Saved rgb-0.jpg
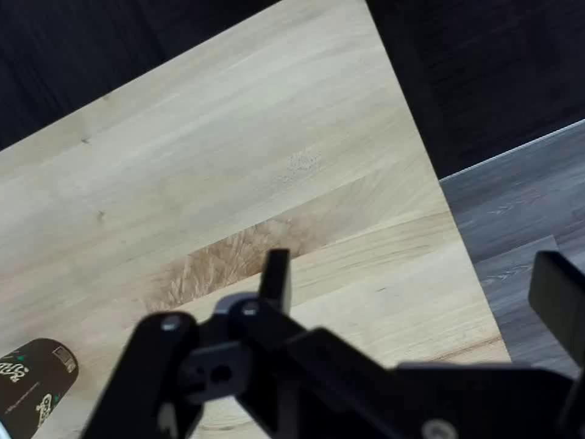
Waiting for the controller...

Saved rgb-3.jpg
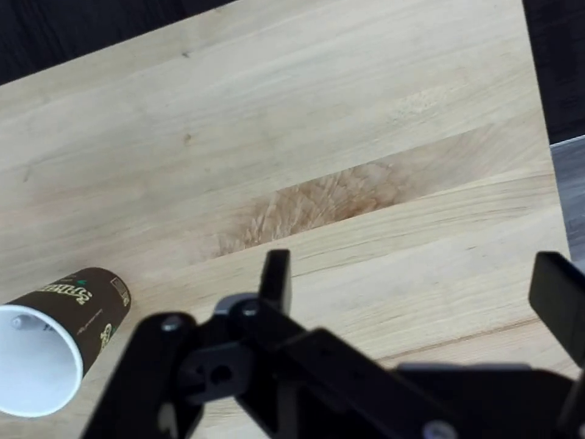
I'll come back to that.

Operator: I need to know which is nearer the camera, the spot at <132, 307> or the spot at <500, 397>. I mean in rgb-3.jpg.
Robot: spot at <500, 397>
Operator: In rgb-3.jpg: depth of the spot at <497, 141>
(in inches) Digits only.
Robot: 14.1
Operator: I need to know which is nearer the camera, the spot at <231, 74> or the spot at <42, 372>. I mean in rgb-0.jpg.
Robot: spot at <231, 74>
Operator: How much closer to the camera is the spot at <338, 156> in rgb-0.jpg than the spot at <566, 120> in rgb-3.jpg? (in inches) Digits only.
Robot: 30.9
